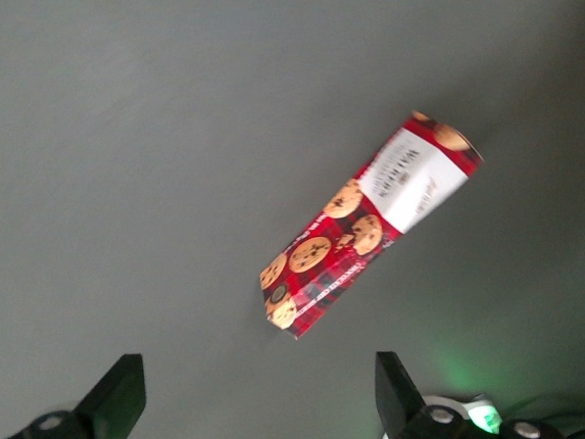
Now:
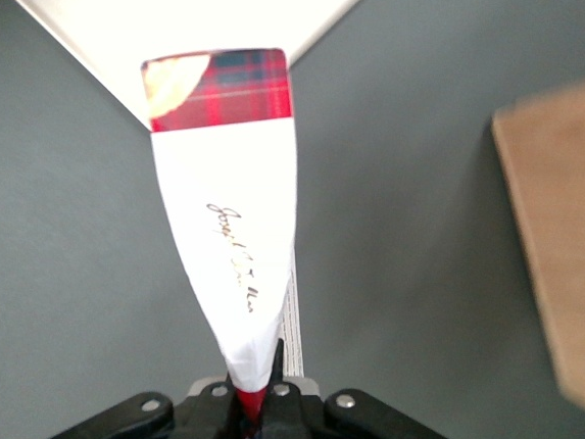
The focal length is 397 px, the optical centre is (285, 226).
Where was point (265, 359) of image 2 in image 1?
moved
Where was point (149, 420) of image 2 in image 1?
on the gripper
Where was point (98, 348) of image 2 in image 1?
[147, 158]
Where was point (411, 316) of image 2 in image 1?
[487, 143]
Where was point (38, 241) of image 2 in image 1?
[74, 29]
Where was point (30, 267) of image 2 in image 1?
[69, 61]
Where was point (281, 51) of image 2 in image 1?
moved
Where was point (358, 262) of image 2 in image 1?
[435, 72]
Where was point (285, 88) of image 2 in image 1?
moved
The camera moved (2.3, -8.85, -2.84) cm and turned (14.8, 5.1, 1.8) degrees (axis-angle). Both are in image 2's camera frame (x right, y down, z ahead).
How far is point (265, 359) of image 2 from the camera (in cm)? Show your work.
In image 1: it moved, so can't triangulate
Depth by eye ≈ 11.9 cm
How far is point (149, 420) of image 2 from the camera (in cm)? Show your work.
In image 1: it moves with the camera, so can't triangulate
Depth by eye ≈ 10.2 cm
